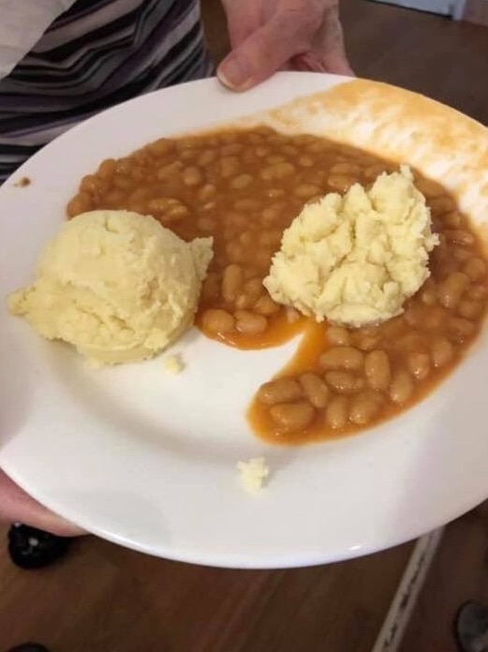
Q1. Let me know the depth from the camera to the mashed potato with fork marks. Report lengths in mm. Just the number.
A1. 518

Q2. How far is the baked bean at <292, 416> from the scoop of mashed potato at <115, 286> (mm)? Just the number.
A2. 87

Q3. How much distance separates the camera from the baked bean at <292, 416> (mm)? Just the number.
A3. 477

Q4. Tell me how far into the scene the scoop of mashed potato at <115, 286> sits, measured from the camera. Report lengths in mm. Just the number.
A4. 496

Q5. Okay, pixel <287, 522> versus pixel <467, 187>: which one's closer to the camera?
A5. pixel <287, 522>

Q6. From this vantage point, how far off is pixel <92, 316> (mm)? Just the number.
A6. 496

